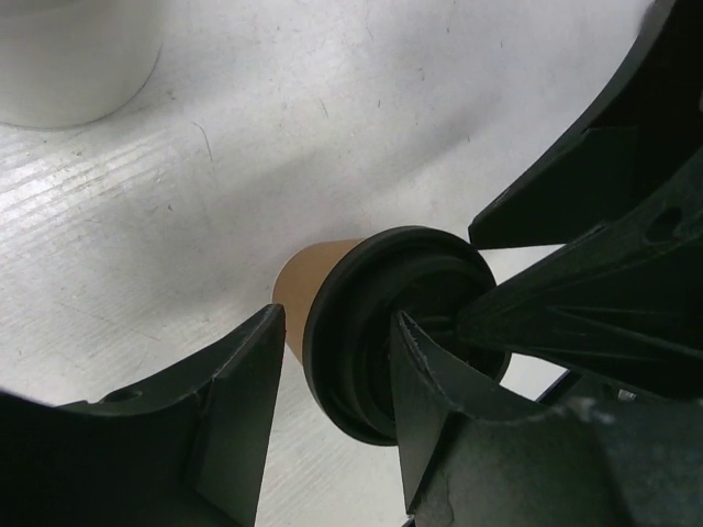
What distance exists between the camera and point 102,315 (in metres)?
0.204

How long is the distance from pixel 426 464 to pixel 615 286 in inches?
3.23

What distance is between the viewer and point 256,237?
0.232 meters

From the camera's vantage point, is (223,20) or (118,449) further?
(223,20)

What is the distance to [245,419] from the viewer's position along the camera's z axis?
100 millimetres

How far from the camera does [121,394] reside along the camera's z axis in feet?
0.249

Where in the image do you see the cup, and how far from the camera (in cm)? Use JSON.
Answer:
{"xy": [308, 280], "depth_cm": 19.3}

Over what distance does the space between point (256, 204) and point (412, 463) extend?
0.170 metres

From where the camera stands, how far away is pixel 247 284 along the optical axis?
234 mm

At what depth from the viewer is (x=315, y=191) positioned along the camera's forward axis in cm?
24.4

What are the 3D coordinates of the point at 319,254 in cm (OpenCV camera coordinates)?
(-1.5, -0.7, 21.4)

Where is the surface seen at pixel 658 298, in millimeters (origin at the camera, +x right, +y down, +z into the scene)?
(86, 8, 119)

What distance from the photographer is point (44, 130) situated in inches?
7.11

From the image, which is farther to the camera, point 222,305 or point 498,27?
point 498,27

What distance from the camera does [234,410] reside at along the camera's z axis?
0.090 m

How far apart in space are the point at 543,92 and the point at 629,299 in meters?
0.243

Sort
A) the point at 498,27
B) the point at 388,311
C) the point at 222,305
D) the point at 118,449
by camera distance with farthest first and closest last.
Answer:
1. the point at 498,27
2. the point at 222,305
3. the point at 388,311
4. the point at 118,449

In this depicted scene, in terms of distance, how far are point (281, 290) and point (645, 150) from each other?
0.545 ft
